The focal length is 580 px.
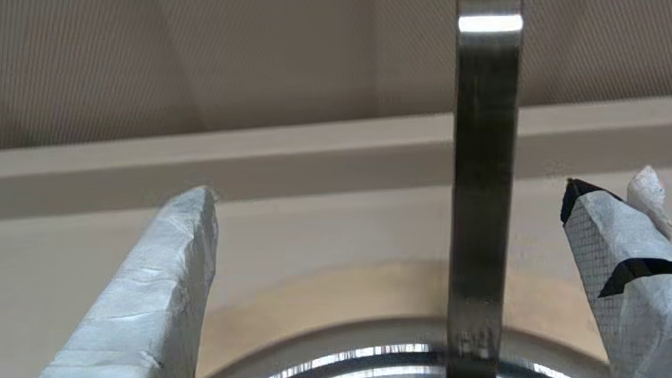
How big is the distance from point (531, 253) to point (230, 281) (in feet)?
0.40

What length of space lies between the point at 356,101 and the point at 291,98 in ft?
0.09

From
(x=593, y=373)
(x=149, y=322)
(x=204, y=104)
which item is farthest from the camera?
(x=204, y=104)

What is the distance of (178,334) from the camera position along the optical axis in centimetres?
8.6

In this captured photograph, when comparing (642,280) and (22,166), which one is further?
(22,166)

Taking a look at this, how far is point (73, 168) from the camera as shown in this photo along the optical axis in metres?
0.23

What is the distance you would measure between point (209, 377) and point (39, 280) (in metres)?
0.09

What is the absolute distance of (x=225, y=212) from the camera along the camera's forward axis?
0.25m

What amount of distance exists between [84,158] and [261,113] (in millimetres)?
77

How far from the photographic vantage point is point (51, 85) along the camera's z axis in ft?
0.83

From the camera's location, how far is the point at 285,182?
0.25m

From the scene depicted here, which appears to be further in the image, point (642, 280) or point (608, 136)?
point (608, 136)

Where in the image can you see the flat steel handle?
(483, 197)

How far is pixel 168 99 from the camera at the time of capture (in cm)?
26.0

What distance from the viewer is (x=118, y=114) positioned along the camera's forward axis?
26.3 centimetres

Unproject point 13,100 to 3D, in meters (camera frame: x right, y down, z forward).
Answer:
(-0.141, -0.039, 0.258)

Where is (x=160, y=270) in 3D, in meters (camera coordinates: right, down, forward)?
(-0.028, 0.013, 0.094)

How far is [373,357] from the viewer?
0.20 meters
